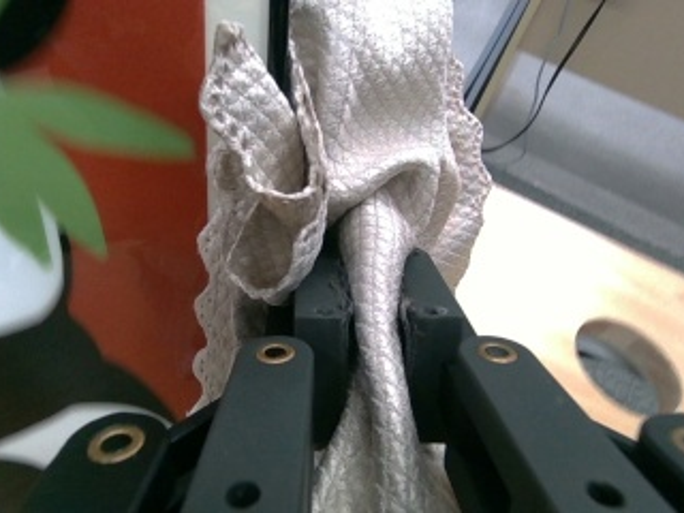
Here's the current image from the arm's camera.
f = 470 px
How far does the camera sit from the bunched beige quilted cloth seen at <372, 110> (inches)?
Approximately 3.7 in.
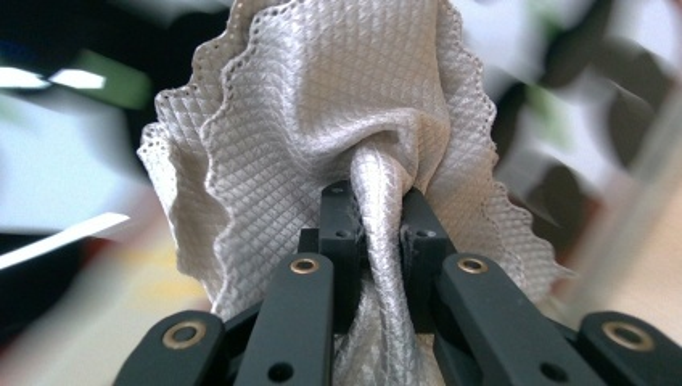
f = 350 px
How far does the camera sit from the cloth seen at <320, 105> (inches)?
Approximately 3.6 in.
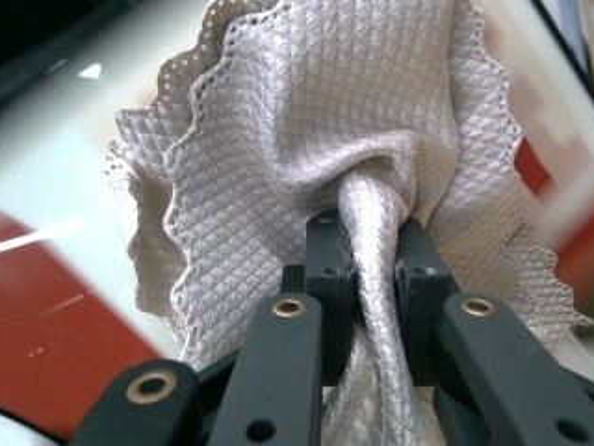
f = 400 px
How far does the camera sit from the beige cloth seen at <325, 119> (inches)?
Approximately 3.5 in.
